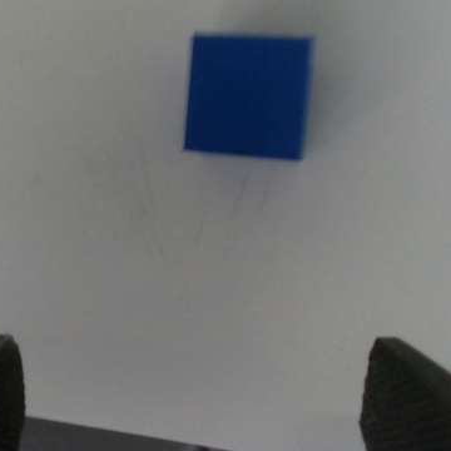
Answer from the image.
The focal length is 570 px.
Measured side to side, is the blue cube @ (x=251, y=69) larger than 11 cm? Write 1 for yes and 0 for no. 0
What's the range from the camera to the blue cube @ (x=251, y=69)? 243 mm
